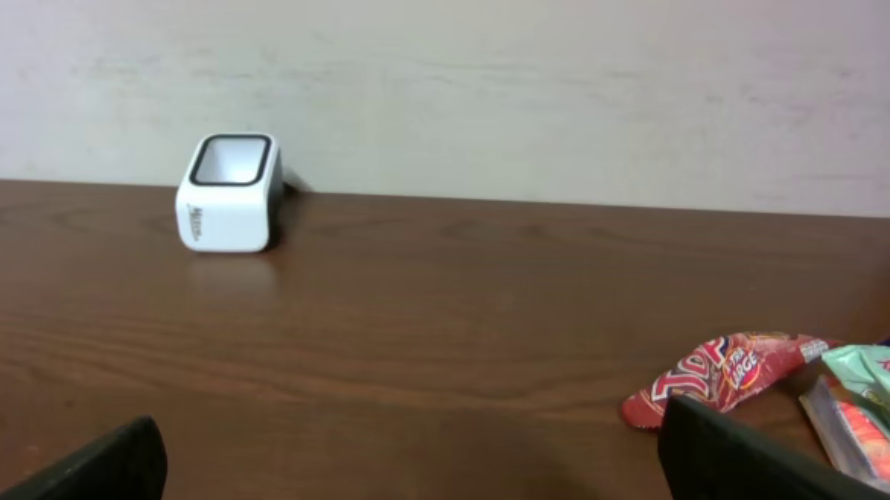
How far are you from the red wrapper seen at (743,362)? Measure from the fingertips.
about 32.2 cm
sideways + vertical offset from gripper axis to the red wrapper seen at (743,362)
22.6 cm to the right, 11.7 cm down
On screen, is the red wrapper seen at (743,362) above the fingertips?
yes
